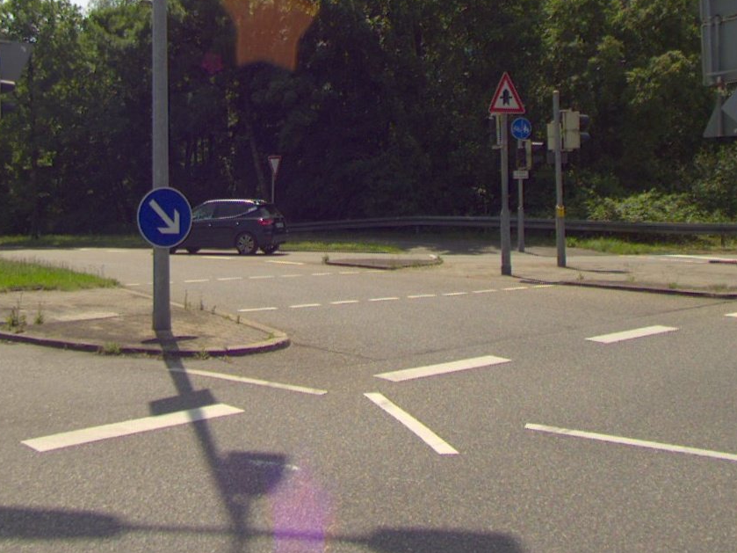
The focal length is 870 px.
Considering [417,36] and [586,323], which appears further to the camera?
[417,36]

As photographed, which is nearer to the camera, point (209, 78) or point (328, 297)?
point (328, 297)

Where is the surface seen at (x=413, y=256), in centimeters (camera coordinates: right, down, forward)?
(106, -50, 2229)

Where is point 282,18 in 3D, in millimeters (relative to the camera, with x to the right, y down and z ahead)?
(-3305, -9629, 33274)

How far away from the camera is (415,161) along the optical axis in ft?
106

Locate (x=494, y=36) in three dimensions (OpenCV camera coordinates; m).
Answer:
(4.47, -8.30, 32.00)

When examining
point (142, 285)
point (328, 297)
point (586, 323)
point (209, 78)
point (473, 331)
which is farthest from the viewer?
point (209, 78)

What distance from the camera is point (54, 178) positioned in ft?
161

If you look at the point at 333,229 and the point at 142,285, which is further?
the point at 333,229

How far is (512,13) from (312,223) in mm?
10484

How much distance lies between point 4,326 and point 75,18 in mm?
27375

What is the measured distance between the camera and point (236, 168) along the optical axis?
37708mm

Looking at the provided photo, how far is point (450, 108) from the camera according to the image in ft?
103

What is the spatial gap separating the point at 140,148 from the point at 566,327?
33649mm

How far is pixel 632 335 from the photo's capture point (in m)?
9.45

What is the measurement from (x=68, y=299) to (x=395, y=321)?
476 centimetres

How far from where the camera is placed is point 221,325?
351 inches

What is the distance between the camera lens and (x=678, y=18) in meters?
32.7

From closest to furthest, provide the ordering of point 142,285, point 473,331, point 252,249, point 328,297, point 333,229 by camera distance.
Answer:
point 473,331
point 328,297
point 142,285
point 252,249
point 333,229

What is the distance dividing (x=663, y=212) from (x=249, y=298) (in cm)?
1823

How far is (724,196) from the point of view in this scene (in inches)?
1341

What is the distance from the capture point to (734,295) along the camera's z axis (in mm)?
13019

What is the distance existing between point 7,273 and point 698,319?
9.87 metres
